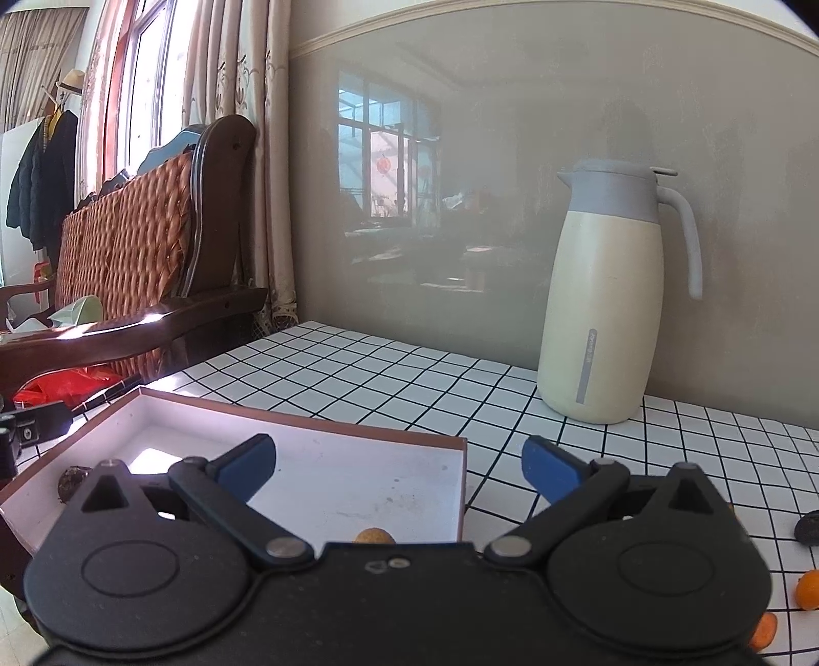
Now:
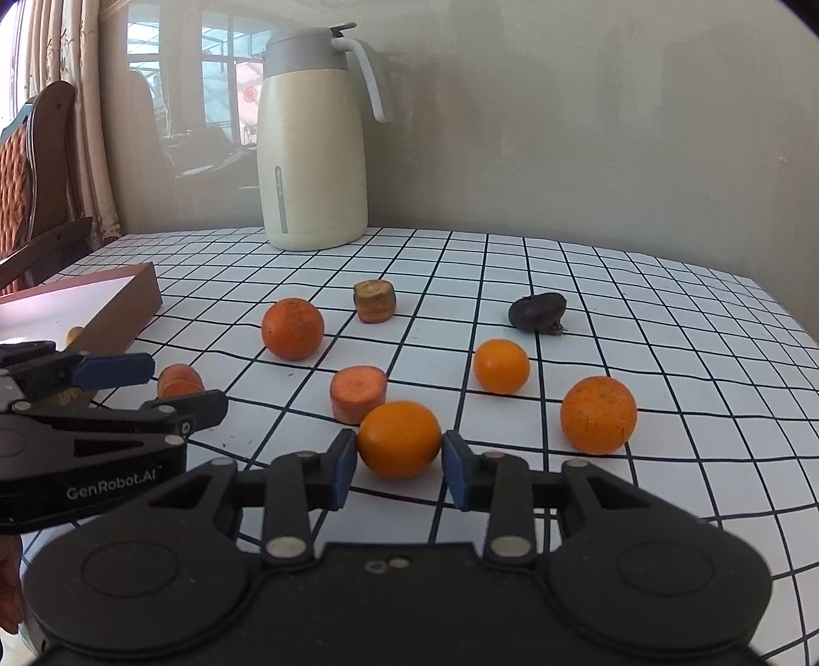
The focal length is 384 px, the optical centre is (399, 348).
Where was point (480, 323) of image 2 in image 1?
[777, 539]
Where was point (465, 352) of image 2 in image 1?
[779, 573]
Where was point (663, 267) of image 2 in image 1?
out of view
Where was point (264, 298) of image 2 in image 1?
hidden
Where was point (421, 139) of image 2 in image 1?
[691, 306]
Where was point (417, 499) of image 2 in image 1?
out of view
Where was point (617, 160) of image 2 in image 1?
out of view
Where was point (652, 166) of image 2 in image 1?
out of view
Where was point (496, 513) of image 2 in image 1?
on the gripper
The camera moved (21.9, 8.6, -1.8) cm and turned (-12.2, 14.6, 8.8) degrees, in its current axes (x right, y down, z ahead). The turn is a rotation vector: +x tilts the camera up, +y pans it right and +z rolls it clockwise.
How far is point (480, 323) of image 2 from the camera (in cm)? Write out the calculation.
Match in image 1: (777, 539)
Lens distortion: too large to triangulate
Estimated depth ≈ 28.1 cm
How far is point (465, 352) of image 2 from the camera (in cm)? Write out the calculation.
Match in image 1: (779, 573)
Lens distortion: too large to triangulate
Estimated depth ≈ 25.0 cm
